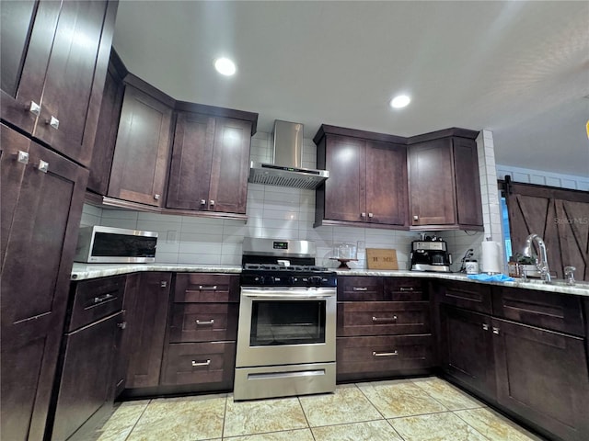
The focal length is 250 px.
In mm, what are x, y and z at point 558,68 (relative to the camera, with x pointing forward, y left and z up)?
(1704, -1824, 1054)

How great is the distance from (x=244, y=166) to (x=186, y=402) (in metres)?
1.90

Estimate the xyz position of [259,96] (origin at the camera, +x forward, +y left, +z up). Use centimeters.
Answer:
(214, 30, 107)

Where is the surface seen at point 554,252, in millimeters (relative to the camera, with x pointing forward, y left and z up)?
(3266, -3447, -421)

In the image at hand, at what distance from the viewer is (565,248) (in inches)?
130

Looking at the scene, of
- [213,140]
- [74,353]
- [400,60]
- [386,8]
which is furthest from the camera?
[213,140]

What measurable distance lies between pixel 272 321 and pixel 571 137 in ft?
11.8

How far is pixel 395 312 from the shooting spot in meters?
2.13

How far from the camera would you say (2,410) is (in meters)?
0.79

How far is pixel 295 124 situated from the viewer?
2.53 meters

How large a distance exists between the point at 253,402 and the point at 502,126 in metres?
3.32

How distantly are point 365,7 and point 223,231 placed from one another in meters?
2.07

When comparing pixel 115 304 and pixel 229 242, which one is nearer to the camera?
pixel 115 304

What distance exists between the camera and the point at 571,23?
54.9 inches

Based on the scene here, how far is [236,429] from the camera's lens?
1455 mm

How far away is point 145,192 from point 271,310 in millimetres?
1397

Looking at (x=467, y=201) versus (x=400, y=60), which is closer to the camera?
(x=400, y=60)

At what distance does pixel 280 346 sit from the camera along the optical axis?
183 cm

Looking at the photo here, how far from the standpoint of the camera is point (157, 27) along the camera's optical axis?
1.50 metres

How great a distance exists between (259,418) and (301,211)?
1825 millimetres

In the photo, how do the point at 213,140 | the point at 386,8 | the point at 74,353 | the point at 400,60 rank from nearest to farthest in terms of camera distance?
the point at 74,353, the point at 386,8, the point at 400,60, the point at 213,140

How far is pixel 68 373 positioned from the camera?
109 cm

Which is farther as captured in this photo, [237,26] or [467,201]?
[467,201]
